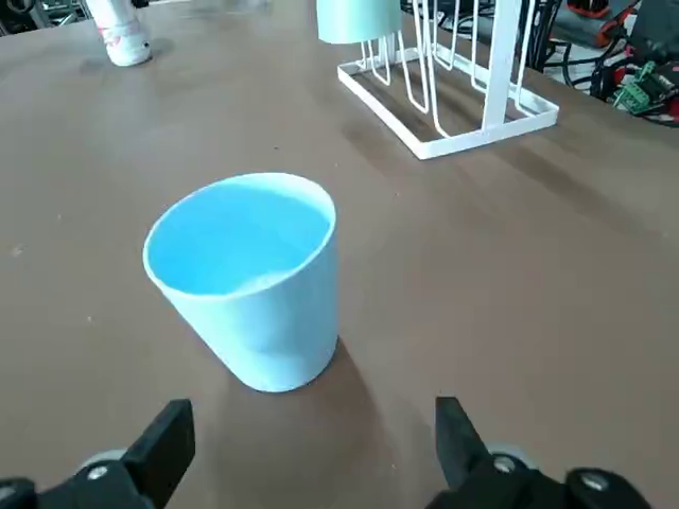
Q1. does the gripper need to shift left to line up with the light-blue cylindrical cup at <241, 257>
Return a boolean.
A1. true

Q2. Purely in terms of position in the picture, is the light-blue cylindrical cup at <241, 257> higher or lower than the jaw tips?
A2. higher

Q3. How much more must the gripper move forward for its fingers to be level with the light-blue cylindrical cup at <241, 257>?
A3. 0.064 metres

